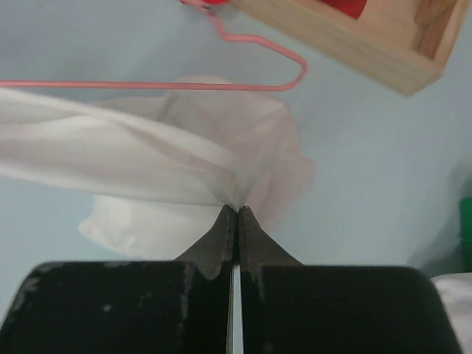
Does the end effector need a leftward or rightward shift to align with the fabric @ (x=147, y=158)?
left
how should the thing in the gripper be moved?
lift it slowly and keep a gentle grip, since it's thin and could snag or tear.
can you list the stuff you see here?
black gripper, white material, pinkish-red strand, wooden box, something green
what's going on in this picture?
a black gripper is pinching a piece of thin white material above a pale surface, with a pinkish-red strand and part of a wooden box nearby.
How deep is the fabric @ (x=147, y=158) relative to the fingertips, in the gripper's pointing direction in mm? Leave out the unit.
34
